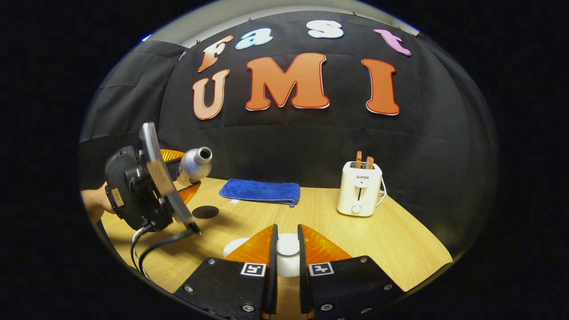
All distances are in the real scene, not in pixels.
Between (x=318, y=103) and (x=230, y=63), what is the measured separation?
52.9 centimetres

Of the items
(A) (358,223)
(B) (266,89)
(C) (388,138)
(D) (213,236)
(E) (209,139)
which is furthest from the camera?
(E) (209,139)

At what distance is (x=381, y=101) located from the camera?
0.423m

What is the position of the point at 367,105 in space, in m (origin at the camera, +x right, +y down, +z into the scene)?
(0.330, -0.266, 0.457)

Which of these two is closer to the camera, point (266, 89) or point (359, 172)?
point (359, 172)

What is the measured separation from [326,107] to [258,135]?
13.06 inches

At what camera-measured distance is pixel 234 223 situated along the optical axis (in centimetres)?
35.9

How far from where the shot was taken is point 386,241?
0.226m

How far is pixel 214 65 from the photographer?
54.7 cm

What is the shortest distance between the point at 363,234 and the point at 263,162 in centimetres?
54.4

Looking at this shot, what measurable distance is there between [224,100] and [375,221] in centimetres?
85.5

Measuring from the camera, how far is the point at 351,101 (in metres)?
0.475

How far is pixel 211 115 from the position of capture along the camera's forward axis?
0.652 meters

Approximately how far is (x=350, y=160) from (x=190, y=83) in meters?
1.065

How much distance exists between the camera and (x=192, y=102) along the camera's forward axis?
25.67 inches

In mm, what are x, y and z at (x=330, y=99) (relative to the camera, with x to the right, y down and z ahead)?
(182, -296, 498)

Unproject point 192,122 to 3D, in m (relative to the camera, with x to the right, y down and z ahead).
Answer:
(-0.565, -0.287, 0.697)

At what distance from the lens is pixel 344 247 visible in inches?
9.76

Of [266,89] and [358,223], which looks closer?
[358,223]

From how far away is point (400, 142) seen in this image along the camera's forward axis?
45.4cm

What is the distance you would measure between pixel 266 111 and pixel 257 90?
0.126 m

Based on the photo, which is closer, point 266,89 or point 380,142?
point 380,142

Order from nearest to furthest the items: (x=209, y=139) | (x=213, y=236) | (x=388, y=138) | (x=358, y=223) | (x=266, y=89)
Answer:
(x=213, y=236) → (x=358, y=223) → (x=388, y=138) → (x=266, y=89) → (x=209, y=139)
